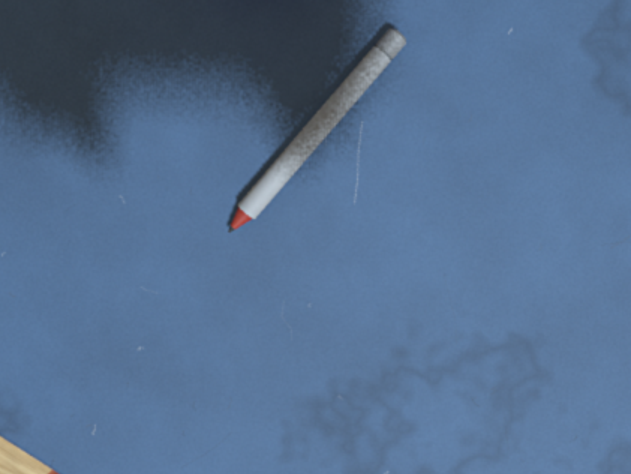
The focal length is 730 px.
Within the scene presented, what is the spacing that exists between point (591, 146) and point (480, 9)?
0.211 ft

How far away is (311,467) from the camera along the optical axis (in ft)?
0.91

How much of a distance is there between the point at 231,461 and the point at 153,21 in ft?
0.54

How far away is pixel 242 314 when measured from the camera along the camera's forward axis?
0.27 meters

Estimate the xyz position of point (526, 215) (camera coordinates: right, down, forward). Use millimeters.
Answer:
(78, -8, 266)

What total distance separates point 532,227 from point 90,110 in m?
0.17

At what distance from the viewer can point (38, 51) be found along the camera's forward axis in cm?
26.9

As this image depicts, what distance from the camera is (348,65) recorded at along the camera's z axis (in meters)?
0.27

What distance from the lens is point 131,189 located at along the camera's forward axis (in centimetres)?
27.1

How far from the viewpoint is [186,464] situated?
10.96 inches

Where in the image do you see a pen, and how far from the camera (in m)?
(318, 128), 0.259 m

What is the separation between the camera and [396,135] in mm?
266

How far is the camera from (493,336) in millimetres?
270

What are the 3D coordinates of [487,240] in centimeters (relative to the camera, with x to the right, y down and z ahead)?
(6.4, 0.1, 26.7)
